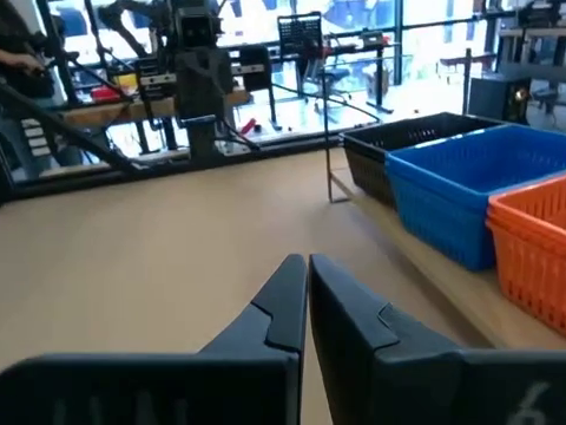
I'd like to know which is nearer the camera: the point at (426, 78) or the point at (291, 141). The point at (291, 141)
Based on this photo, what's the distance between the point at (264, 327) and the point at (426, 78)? 3137 mm
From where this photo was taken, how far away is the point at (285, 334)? 63 mm
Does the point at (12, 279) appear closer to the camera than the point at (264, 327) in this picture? No
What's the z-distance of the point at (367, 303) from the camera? 76 mm
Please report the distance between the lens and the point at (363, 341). 63 mm
